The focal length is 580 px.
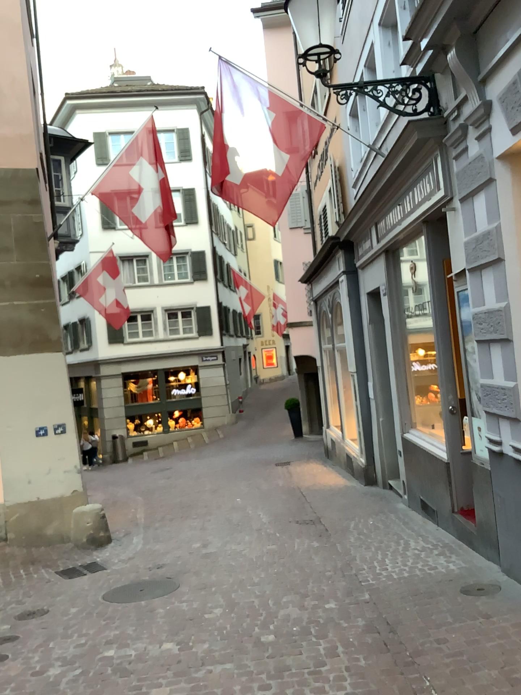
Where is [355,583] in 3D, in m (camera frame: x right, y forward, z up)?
(0.77, 4.64, -1.94)

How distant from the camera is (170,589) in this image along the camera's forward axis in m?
4.94

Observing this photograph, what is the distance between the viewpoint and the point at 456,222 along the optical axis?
453 centimetres

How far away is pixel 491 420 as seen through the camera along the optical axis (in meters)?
4.43

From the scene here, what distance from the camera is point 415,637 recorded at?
3580 mm

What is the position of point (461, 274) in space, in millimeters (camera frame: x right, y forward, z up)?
(1554, 4488, 505)

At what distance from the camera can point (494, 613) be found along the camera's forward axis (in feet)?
12.4

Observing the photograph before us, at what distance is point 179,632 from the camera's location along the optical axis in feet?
13.2

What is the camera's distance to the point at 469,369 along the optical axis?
4684mm

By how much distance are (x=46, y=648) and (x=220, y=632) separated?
119cm

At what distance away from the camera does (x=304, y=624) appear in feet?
13.0

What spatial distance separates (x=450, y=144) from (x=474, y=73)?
1.98 feet

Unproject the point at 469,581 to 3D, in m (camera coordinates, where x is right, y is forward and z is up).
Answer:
(1.58, 4.40, -1.82)

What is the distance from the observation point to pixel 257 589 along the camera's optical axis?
15.5ft
